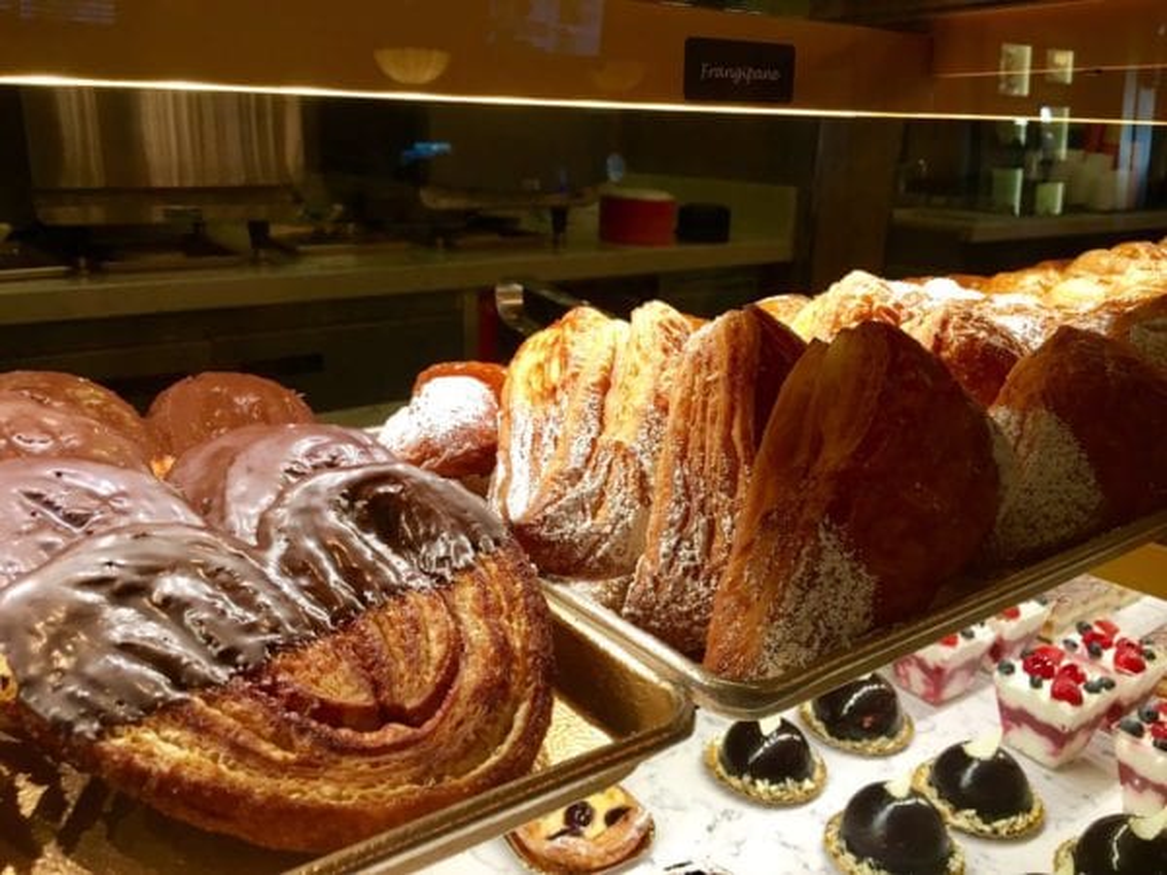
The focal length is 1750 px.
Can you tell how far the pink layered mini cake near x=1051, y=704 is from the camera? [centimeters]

It's about 86.9 centimeters away.

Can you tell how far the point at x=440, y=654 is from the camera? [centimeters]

It's about 41.8 centimeters away.

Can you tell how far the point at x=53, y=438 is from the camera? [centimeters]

It's about 45.9 centimeters away.

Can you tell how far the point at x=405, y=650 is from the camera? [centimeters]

It's about 41.5 centimeters away.

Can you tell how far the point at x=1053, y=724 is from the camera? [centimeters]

It's about 87.1 centimeters away.

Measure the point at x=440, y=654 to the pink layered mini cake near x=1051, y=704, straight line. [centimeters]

Close to 53.0 centimeters.

